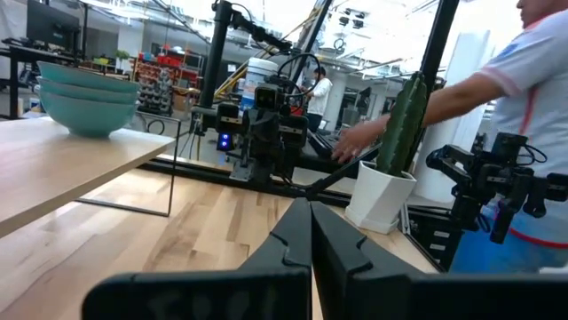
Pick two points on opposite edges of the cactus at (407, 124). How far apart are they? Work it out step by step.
Real size ≈ 8.0 cm
Opposite edges: (390, 117), (421, 130)
Size in the image = sqrt((421 - 390)^2 + (130 - 117)^2) = 34 px
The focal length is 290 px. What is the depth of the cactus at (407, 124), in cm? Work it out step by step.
Distance from the camera = focal length * real size / size in the image = 290 * 8.0 / 34 = 68.2 cm
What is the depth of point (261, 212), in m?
0.701
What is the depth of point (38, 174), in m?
0.266
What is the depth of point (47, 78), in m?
0.352
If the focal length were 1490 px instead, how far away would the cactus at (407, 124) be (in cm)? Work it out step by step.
Distance from the camera = focal length * real size / size in the image = 1490 * 8.0 / 34 = 350.6 cm
